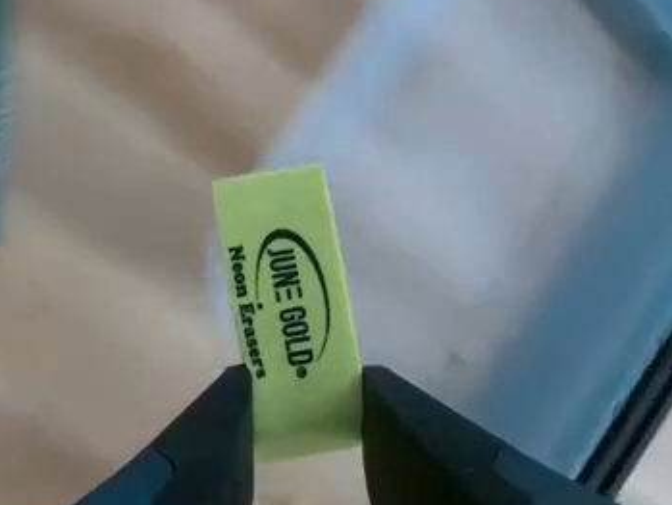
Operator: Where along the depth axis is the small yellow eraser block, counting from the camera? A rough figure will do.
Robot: 103 mm.
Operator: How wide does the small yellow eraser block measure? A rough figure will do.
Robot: 19 mm.
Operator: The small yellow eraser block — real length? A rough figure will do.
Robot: 47 mm.
